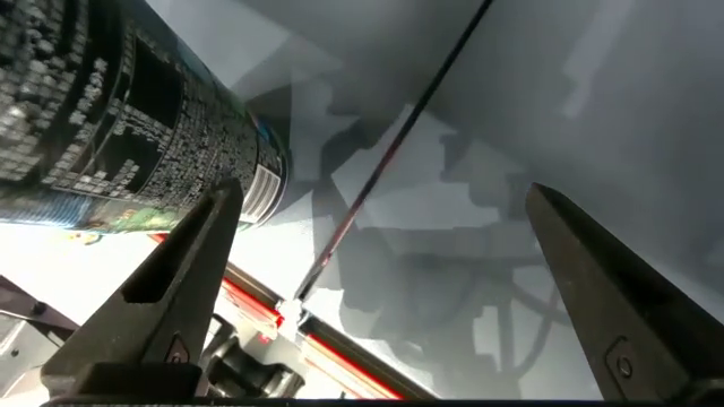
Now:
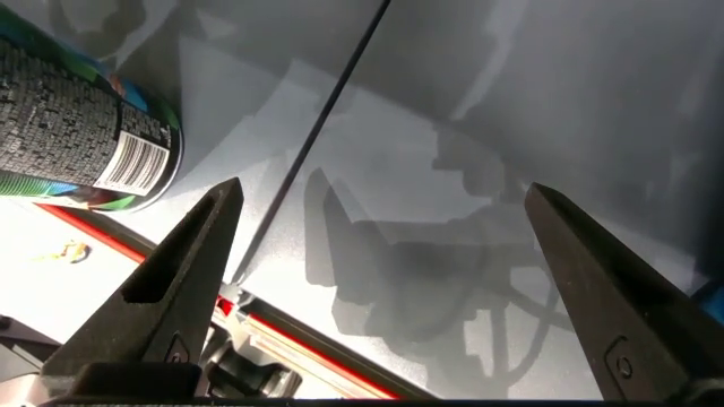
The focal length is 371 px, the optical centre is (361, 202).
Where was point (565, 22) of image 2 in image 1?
[653, 68]
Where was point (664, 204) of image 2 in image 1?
out of view
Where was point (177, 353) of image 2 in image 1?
on the gripper
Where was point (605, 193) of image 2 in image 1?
[684, 247]
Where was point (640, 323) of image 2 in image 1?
on the gripper
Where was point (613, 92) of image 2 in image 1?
[699, 144]
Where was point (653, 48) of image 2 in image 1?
out of view
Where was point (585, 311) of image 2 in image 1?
on the gripper
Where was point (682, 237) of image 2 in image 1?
out of view
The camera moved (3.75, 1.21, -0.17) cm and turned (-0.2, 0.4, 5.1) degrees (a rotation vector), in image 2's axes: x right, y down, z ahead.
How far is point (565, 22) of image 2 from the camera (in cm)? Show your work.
Same point in image 1: (653, 68)
Lens distortion: small
With the camera's turn undone = (653, 68) rotated by (0.2, -0.4, -5.1) degrees = (636, 42)
Shift in x = 636 - 565 = 71 px
Pixels from centre = 636 - 361 = 275 px
Depth = (focal length × move right - pixels from centre × move ahead) / shift = (371 × 3.75 - 275 × (-0.17)) / 71 = (1391.25 - (-46.75)) / 71 = 1438 / 71 = 20.3 cm
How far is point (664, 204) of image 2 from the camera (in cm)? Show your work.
Same point in image 1: out of view, so can't triangulate
Depth ≈ 18.5 cm
